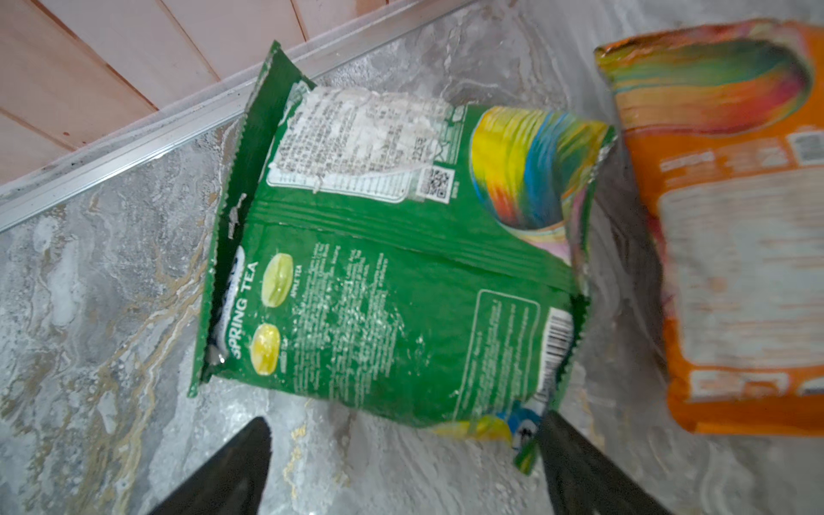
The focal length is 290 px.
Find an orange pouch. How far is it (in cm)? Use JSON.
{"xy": [735, 267], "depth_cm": 10.0}
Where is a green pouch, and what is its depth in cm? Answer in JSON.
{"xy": [392, 276], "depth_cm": 9.6}
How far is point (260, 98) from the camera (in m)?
0.12
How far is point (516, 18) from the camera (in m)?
0.16
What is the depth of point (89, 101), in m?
0.19
